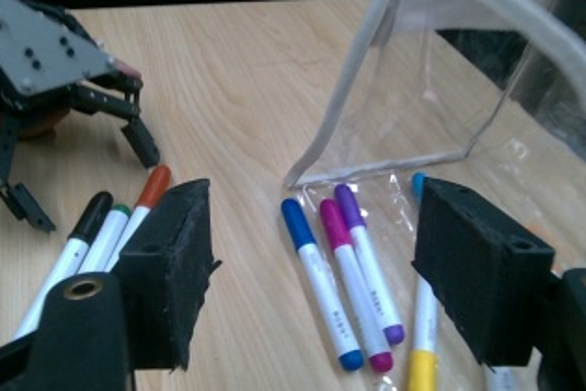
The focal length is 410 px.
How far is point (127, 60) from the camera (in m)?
0.445
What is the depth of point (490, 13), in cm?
30.5
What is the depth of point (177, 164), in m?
0.353
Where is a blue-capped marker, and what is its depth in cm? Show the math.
Location: (317, 269)
Opposite edges: (290, 200), (356, 370)
Size in pixels = √((356 − 290)² + (370 − 200)²) = 182 px
Actual size ≈ 13.1 cm
Distance from the camera = focal length × actual size / size in pixels = 410 × 13.1 / 182 = 29.5 cm
